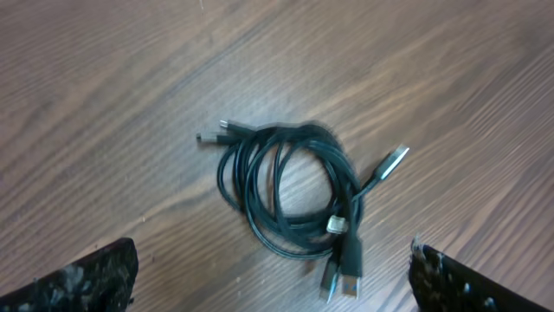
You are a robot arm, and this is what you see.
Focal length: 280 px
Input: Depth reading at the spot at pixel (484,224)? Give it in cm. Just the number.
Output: 25.5
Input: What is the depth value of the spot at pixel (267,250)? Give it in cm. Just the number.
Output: 22.8
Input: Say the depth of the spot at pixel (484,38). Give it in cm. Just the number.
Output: 28.5
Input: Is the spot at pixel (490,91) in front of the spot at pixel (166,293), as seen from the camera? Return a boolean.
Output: false
